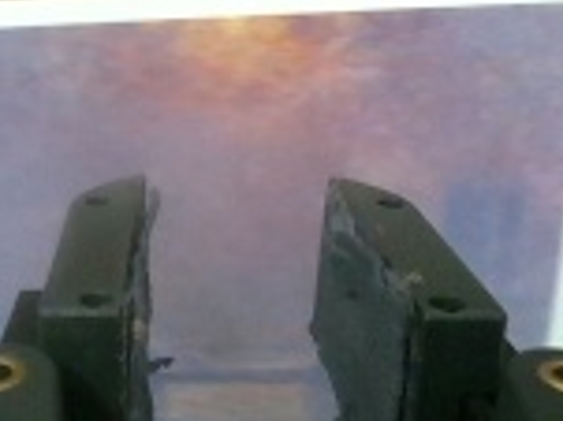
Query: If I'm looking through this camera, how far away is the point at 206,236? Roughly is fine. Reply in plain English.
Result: Roughly 148 millimeters.
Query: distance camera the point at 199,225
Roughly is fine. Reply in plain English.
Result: 146 millimeters or so.
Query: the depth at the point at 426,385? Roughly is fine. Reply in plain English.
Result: 81 millimeters.
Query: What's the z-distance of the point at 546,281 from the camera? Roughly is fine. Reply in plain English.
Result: It's 157 millimeters away.
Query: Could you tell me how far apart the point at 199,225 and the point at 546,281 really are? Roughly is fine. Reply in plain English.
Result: It comes to 64 millimeters.
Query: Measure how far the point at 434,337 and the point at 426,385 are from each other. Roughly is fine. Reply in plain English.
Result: I'd say 5 millimeters.
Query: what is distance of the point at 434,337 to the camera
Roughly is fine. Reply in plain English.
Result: Roughly 79 millimeters from the viewpoint.
